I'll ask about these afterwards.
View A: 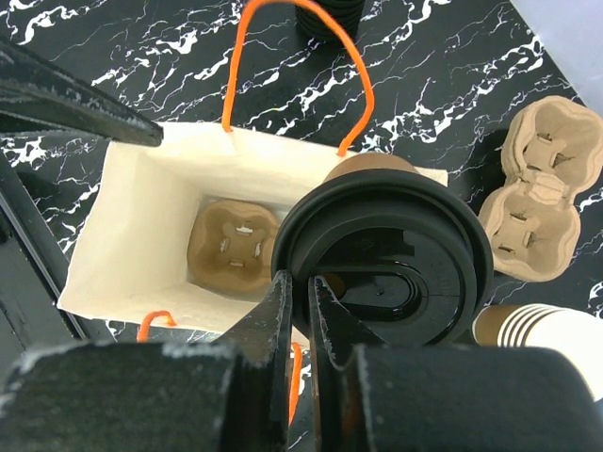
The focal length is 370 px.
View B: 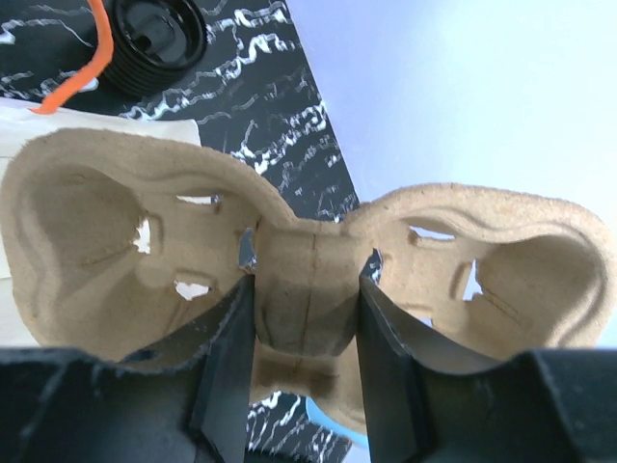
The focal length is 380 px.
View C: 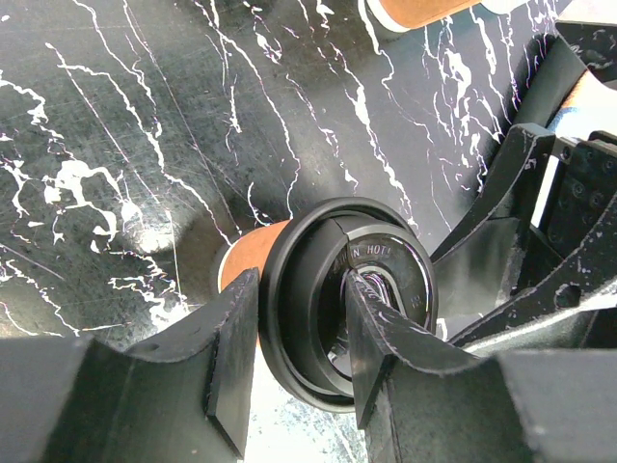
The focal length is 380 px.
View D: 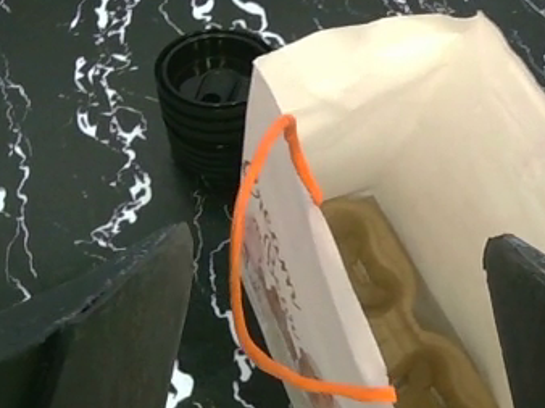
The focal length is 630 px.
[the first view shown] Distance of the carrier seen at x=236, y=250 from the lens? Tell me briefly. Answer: Roughly 48.6 cm.
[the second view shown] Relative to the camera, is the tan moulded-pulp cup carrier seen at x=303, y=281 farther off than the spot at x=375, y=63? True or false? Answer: false
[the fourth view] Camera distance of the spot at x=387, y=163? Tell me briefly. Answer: Somewhere near 42.0 cm.
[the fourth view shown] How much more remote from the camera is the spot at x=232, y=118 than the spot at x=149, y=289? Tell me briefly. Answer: Roughly 32.5 cm farther from the camera.
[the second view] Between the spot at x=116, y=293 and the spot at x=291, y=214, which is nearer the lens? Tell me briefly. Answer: I'd say the spot at x=291, y=214.
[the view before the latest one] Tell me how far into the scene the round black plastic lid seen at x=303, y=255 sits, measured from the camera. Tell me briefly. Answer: I'd say 14.1 cm.
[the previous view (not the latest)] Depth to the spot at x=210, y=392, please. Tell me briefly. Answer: 6.7 cm, roughly.
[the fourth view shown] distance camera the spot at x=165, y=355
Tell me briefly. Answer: Approximately 13.0 cm.
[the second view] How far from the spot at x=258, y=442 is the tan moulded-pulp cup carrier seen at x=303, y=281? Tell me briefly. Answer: Approximately 55.6 cm.
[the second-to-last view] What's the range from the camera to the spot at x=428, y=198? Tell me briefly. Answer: It's roughly 31.7 cm from the lens.
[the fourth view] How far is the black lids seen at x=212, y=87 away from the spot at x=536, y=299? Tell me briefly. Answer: 38.2 cm or so.
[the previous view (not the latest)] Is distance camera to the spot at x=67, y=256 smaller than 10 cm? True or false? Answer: false
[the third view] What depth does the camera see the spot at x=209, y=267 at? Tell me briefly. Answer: Around 21.8 cm.
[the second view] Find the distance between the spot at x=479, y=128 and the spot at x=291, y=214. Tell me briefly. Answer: Around 48.0 cm.
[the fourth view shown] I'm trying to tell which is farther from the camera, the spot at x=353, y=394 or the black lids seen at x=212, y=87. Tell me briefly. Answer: I'd go with the black lids seen at x=212, y=87.
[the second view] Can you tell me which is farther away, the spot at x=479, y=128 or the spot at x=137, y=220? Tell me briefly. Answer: The farther one is the spot at x=479, y=128.
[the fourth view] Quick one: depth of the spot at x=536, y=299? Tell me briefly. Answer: Approximately 10.9 cm.
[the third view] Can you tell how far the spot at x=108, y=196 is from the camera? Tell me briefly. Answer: 19.0 cm.
